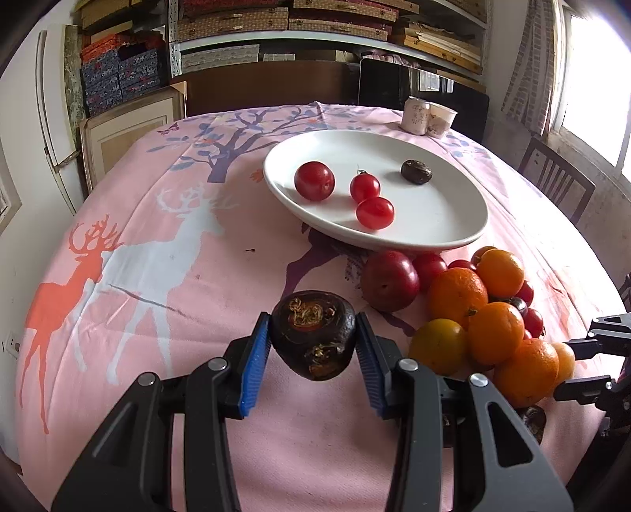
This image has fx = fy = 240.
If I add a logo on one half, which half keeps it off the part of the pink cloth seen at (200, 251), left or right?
right
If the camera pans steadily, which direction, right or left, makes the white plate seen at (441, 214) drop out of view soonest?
left
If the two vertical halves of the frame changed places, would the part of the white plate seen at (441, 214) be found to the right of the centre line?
no
